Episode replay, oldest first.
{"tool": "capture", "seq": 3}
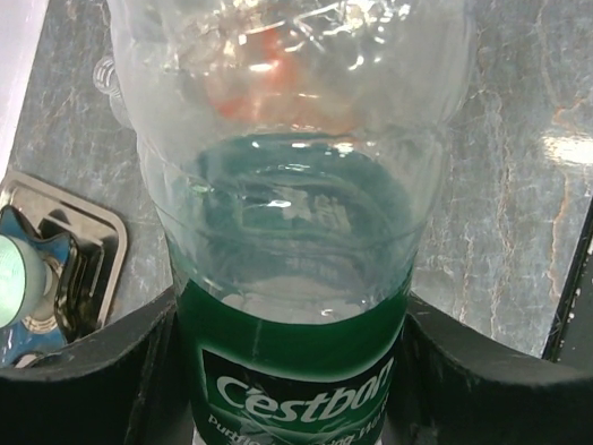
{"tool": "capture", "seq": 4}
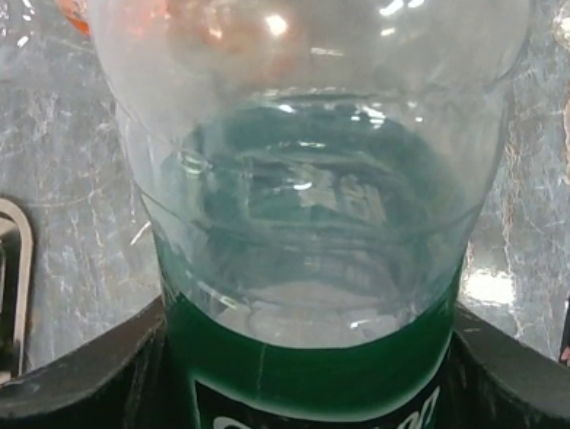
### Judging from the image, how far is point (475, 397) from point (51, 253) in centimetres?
50.0

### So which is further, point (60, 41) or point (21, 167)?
point (21, 167)

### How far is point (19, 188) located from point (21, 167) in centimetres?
2.0

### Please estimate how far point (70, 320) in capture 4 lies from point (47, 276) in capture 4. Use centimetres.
4.5

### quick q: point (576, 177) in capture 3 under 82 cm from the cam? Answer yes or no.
Yes

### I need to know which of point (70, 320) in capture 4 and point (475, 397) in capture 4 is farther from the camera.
point (70, 320) in capture 4

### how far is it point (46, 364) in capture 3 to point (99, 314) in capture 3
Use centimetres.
50.7

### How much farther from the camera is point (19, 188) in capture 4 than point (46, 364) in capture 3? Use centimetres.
45.3

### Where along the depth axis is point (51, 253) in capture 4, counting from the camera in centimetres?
51.4

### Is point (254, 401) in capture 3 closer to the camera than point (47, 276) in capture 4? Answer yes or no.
Yes

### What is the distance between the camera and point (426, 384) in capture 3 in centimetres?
8.4

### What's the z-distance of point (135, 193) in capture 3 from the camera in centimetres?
52.6

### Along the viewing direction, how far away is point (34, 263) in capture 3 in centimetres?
51.6

